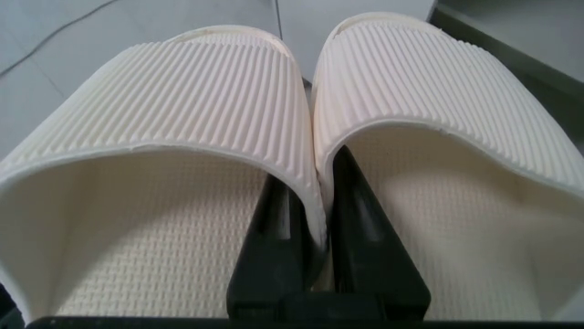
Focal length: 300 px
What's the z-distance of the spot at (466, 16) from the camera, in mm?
391 mm
